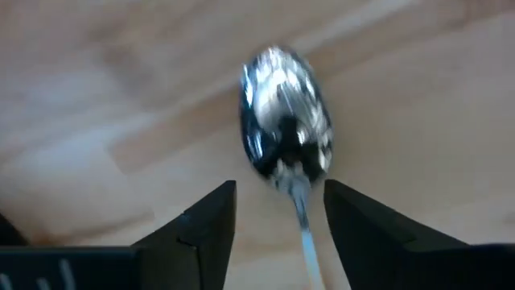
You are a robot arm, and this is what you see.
* **sideways and up-down gripper shift to the spoon (centimetres; count right and down as positive):** [0, -3]
